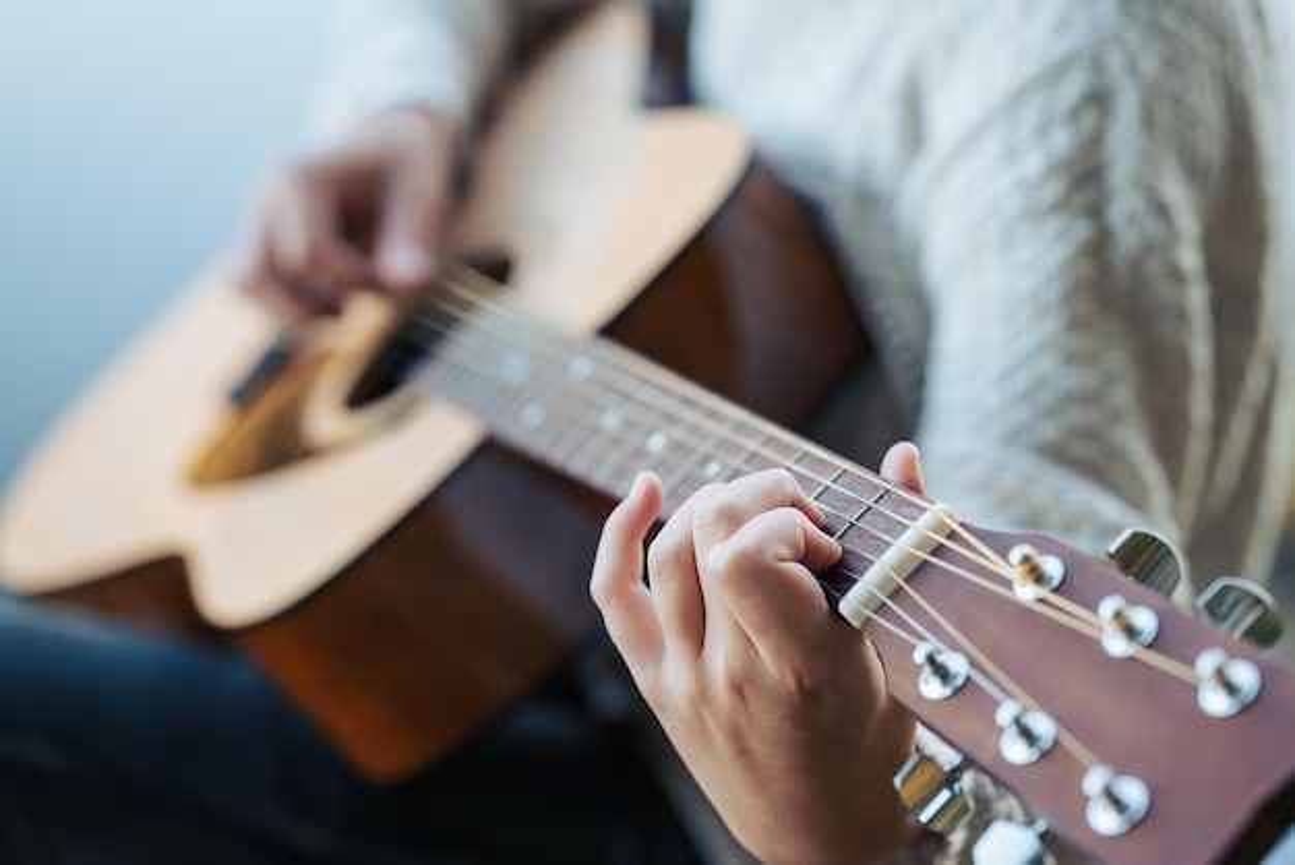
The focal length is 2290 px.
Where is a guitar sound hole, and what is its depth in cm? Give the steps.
Position in the image: (418, 334)
Endpoints: (350, 406), (497, 253)
Size in the image = √((497 − 350)² + (406 − 253)²) = 212 px
Physical size ≈ 9.7 cm
Depth = focal length × physical size ÷ size in the image = 2290 × 9.7 ÷ 212 = 104.8 cm
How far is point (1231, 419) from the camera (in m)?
0.86
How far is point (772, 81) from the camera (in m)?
1.03
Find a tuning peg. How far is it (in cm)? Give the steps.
Position in the image: (1242, 611)
Endpoints: (1205, 590), (1281, 632)
Size in the image = √((1281 − 1205)² + (632 − 590)²) = 87 px
Physical size ≈ 2.2 cm
Depth = focal length × physical size ÷ size in the image = 2290 × 2.2 ÷ 87 = 57.9 cm
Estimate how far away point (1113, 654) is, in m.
0.58
